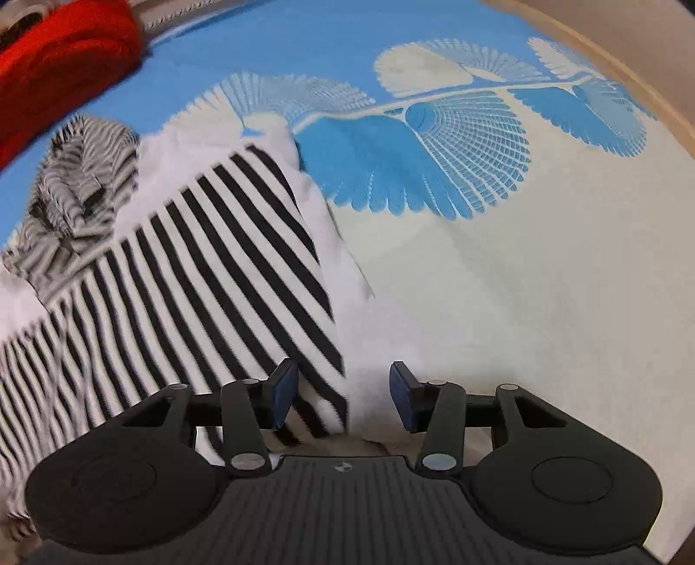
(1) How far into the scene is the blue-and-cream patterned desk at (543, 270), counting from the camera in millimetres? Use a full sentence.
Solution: The blue-and-cream patterned desk at (543, 270) sits 199 millimetres from the camera.
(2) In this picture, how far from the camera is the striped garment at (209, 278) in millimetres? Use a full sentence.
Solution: Along the camera's viewing axis, the striped garment at (209, 278) is 185 millimetres out.
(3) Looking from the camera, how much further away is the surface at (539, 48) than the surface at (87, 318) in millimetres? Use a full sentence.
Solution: Depth-wise, the surface at (539, 48) exceeds the surface at (87, 318) by 202 millimetres.
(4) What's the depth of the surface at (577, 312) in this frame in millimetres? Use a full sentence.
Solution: The surface at (577, 312) lies at roughly 184 millimetres from the camera.
